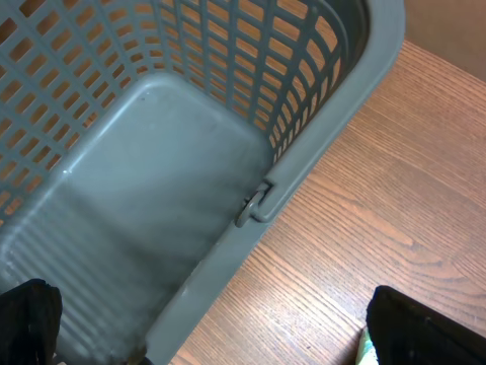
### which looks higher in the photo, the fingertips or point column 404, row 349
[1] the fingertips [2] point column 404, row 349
[1]

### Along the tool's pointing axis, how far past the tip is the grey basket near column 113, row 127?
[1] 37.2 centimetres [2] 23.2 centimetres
[1]

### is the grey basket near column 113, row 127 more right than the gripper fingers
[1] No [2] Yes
[1]

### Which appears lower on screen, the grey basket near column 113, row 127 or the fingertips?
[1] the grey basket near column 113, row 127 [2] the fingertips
[2]

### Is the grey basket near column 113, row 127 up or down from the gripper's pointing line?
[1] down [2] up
[1]

